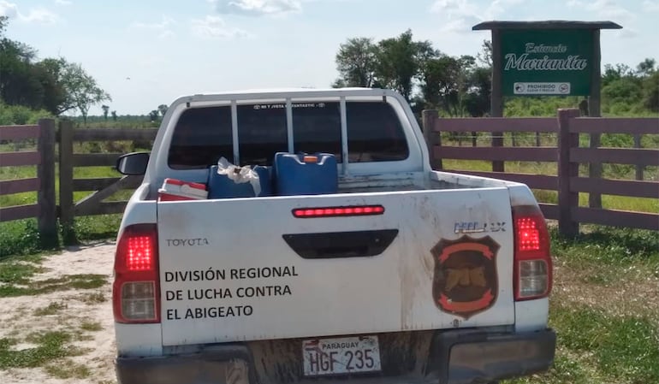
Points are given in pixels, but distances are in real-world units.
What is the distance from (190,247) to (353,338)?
2.93 feet

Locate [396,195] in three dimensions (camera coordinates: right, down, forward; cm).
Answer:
(31, 2, 405)

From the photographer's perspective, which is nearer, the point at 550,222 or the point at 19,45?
the point at 550,222

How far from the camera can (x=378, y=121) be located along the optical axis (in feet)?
19.6

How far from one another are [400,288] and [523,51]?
31.0 ft

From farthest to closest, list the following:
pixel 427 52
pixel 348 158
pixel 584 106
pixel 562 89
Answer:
pixel 427 52 > pixel 584 106 > pixel 562 89 > pixel 348 158

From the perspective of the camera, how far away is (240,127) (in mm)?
5926

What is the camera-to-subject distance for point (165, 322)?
156 inches

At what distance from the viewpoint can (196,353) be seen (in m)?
3.97

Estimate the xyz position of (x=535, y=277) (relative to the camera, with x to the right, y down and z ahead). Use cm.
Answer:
(98, 41, 416)

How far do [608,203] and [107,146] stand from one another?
17972 mm

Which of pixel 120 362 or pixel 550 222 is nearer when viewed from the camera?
pixel 120 362

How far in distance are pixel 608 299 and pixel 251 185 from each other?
371cm

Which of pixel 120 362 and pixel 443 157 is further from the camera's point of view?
pixel 443 157

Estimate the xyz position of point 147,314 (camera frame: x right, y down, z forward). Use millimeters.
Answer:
(-826, 556, 3961)

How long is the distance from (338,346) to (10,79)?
5818 centimetres

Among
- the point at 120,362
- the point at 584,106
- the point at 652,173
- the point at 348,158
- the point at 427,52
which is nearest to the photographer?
the point at 120,362

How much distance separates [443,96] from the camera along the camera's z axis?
92.1ft

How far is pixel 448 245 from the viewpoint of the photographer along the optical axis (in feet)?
13.3

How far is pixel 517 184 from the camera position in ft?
14.0

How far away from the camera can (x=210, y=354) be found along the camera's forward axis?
3.95 m

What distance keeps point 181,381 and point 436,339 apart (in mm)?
1208

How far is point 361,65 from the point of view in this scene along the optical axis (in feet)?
93.7
